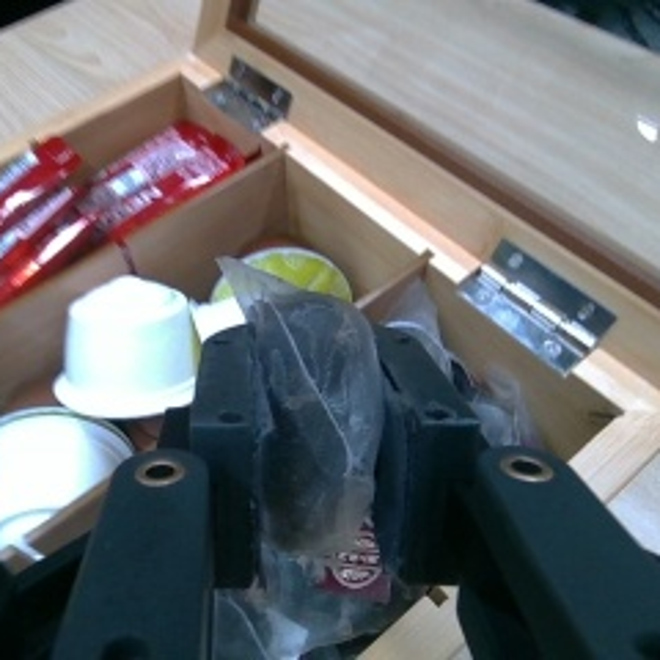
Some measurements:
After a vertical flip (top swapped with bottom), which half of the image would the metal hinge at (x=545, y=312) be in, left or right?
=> right
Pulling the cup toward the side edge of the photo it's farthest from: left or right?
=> right
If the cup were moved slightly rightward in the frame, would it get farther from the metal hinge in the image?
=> no
